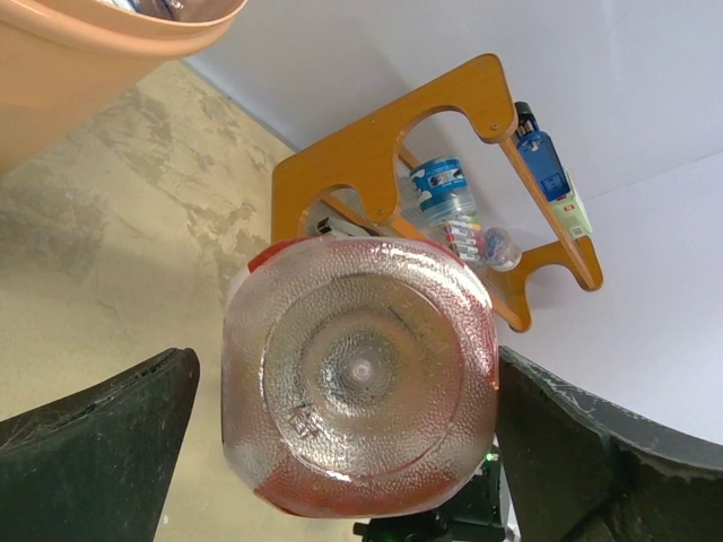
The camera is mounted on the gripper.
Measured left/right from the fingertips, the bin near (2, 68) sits 11.8 cm to the left.
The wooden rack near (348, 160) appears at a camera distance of 56.5 cm.
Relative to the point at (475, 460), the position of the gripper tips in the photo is higher.
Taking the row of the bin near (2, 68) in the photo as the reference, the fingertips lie below it.
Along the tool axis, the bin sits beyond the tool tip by 8.5 cm.
